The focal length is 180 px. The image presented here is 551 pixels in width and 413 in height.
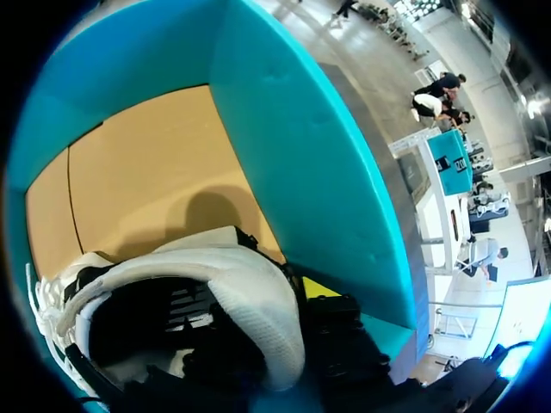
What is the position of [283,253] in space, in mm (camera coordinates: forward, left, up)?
(188, 4, -44)

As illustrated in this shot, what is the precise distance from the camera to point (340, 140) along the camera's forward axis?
72 millimetres

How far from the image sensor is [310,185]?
0.339 ft

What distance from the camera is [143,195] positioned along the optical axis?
13.4cm

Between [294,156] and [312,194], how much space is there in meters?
0.025

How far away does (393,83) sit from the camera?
2.424 m

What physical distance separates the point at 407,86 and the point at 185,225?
16.186 feet

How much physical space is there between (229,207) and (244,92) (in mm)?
108

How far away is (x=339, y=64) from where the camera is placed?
1.673 metres

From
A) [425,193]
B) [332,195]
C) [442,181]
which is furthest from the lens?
[425,193]

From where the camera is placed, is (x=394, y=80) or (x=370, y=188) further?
(x=394, y=80)

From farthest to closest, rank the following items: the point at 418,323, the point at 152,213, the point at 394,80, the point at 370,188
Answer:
the point at 394,80 > the point at 418,323 > the point at 152,213 > the point at 370,188

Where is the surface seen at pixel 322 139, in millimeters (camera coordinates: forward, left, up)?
(80, -16, 34)

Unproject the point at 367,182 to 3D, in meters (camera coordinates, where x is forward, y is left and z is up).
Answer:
(0.071, -0.033, 0.012)

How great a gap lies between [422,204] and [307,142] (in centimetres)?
229.9

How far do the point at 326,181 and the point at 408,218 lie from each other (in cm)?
33.7

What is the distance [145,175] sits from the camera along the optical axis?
0.136 metres

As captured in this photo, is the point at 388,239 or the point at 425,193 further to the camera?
the point at 425,193

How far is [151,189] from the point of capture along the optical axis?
0.139 metres

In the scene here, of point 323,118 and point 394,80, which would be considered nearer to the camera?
point 323,118

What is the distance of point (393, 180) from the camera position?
31.6cm

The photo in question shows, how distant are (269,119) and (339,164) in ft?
0.195

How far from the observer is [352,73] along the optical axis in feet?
5.756
